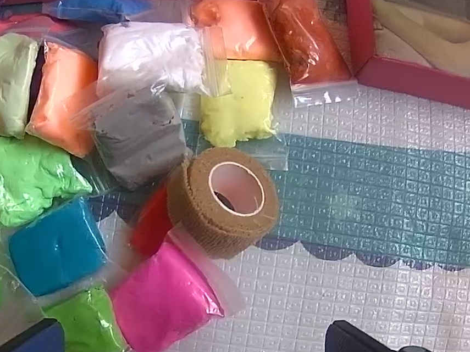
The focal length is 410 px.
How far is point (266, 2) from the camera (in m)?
0.203
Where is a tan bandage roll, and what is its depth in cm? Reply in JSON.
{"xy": [221, 194], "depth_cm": 18.3}
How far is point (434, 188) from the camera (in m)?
0.213
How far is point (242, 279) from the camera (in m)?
0.216
